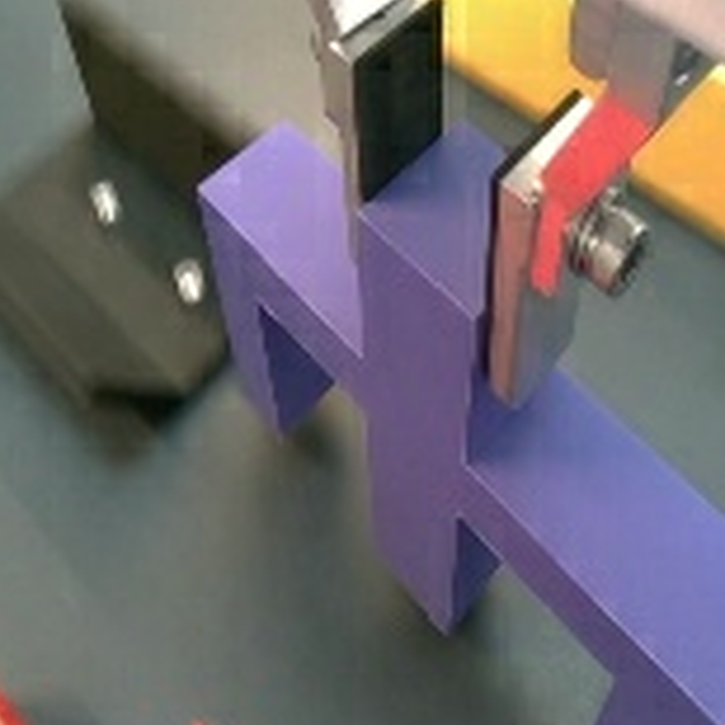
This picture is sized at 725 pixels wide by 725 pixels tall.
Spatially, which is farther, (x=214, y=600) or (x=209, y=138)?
(x=209, y=138)

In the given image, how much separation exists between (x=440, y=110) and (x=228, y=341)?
135 millimetres

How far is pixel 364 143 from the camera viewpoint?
149 mm

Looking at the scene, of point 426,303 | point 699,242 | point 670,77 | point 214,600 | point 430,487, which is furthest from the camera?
point 699,242

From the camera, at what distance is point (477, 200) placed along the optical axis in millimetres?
154

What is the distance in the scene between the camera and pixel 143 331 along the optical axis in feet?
0.910

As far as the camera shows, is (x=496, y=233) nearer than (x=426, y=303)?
Yes

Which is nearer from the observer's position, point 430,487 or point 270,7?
point 430,487

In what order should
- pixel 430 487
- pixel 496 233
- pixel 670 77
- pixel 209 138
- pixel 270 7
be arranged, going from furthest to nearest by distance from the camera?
1. pixel 270 7
2. pixel 209 138
3. pixel 430 487
4. pixel 496 233
5. pixel 670 77

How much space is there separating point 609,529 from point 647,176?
7.12 inches

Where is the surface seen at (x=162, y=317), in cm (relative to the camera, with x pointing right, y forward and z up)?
(-7.4, 28.0, 1.2)

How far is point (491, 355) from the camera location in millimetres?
144

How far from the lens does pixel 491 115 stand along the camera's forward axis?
33.4 centimetres

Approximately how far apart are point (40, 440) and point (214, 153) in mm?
98

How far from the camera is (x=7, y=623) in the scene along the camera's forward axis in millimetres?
231

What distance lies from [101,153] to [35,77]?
6.7 cm

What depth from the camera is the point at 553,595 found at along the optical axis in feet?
0.522

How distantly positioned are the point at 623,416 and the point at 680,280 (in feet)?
0.189

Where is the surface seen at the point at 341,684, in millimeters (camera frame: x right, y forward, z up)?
(-6, 214, -72)

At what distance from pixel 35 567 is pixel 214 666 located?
0.066 metres

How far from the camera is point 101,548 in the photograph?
0.242 metres

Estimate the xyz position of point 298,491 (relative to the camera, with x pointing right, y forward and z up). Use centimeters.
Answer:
(-2.1, 24.7, -3.3)

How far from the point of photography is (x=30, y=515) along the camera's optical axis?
9.81 inches
